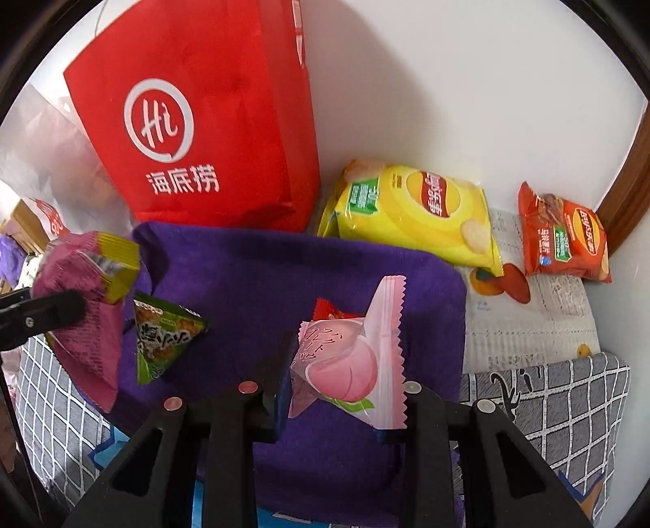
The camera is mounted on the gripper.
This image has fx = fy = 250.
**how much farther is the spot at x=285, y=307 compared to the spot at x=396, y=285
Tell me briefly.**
Roughly 120 millimeters.

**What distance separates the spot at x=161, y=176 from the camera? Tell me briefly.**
189 millimeters, roughly.

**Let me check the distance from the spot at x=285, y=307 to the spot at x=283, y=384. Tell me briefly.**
About 130 millimeters.

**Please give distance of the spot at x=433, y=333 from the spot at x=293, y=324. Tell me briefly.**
roughly 110 millimeters

